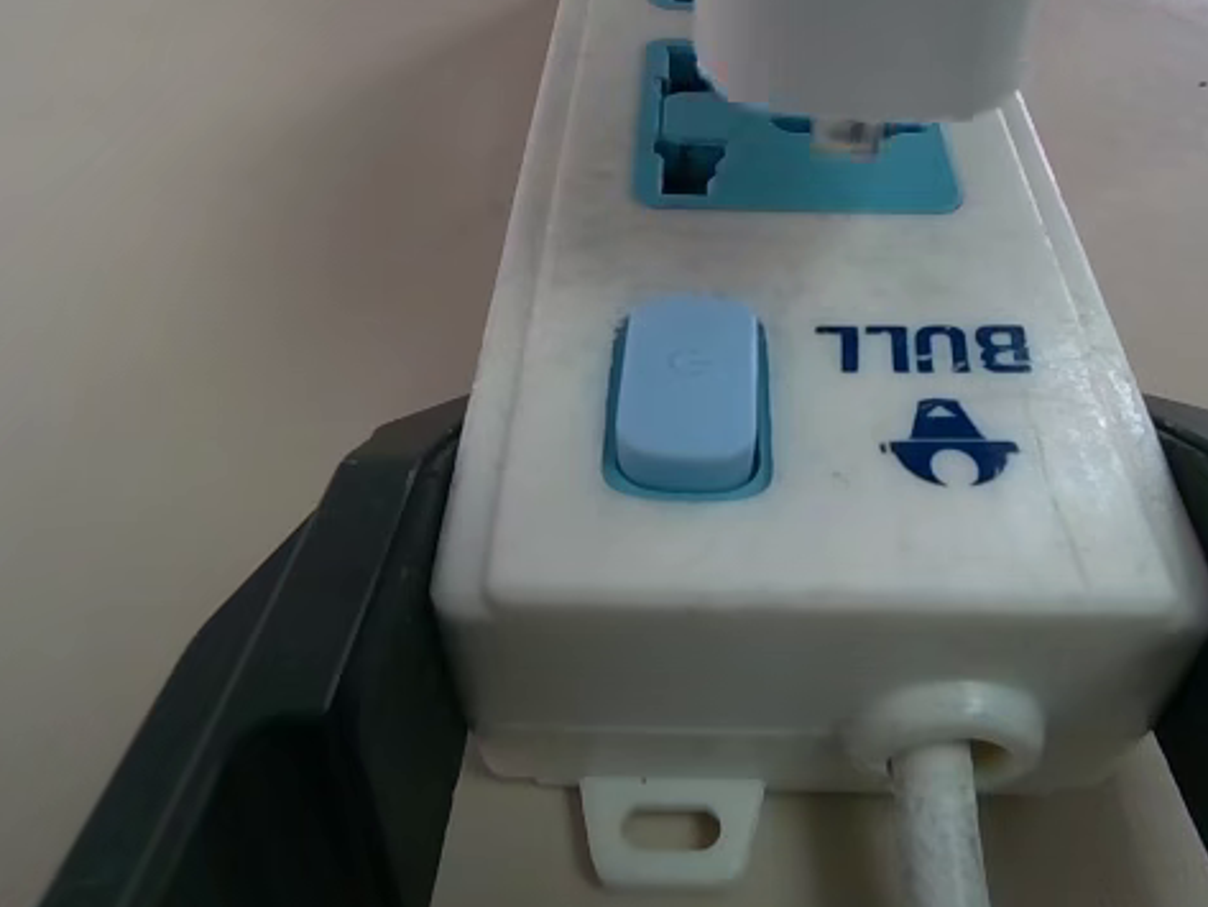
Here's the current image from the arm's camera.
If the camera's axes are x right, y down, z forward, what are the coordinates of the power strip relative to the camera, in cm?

(1.9, 1.5, 7.3)

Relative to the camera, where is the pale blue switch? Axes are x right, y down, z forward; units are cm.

(0.0, 0.1, 7.9)

